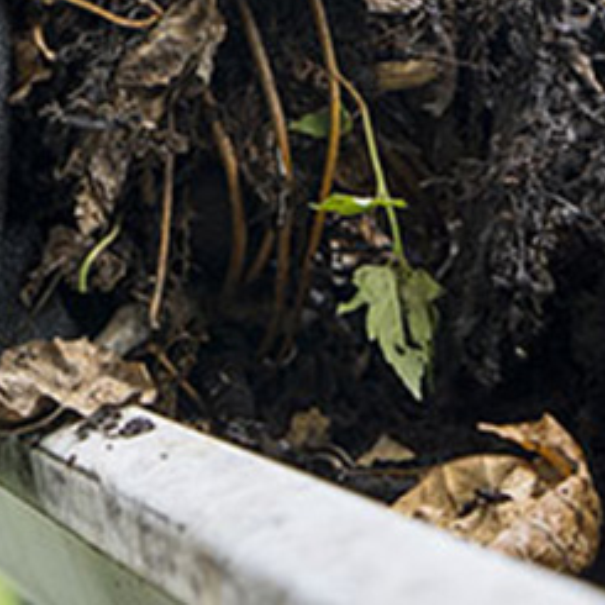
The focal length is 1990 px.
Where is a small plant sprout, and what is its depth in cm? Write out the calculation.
Location: (391, 280)
Opposite edges: (342, 77), (418, 398)
Size in the image = sqrt((418 - 342)^2 + (398 - 77)^2) = 330 px
Real size ≈ 8.6 cm
Distance from the camera = focal length * real size / size in the image = 1990 * 8.6 / 330 = 51.9 cm
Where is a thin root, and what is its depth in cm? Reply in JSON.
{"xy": [332, 139], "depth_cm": 51.6}
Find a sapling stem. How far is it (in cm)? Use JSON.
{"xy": [282, 154], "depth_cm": 51.7}
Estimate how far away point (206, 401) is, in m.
0.532
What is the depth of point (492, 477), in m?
0.496
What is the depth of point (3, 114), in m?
0.528
